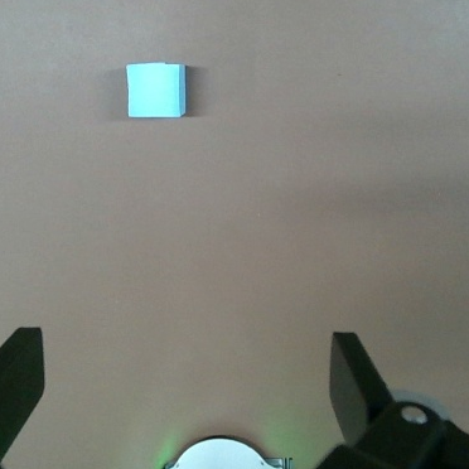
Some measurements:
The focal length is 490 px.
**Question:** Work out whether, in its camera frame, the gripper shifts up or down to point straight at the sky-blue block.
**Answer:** Up from the camera's view.

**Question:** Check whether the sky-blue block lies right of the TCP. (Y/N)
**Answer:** N

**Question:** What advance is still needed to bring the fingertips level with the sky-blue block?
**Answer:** About 39.7 cm.

